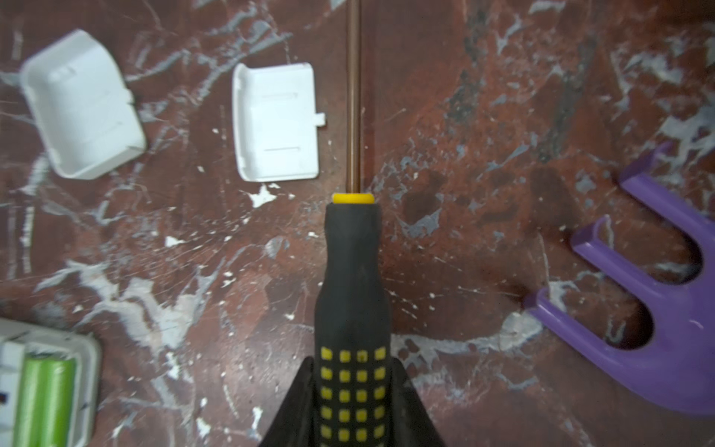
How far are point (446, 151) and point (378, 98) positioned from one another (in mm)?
38

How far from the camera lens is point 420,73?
114 mm

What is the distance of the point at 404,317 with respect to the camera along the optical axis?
116mm

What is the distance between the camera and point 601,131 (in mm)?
108

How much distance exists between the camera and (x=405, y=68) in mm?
114

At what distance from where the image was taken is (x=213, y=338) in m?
0.123

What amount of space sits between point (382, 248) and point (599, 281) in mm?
94

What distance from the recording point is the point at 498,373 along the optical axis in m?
0.113

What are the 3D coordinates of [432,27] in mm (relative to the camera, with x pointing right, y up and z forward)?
(38, 83, 113)

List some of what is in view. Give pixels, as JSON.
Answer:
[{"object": "screwdriver", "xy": [352, 271]}]

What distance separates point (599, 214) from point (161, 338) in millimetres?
210

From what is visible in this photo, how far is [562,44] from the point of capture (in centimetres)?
10.9

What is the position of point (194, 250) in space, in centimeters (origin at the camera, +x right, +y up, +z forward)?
(-7.5, -1.2, 12.4)

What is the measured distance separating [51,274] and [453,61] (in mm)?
222

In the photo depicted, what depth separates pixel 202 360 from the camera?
0.124m
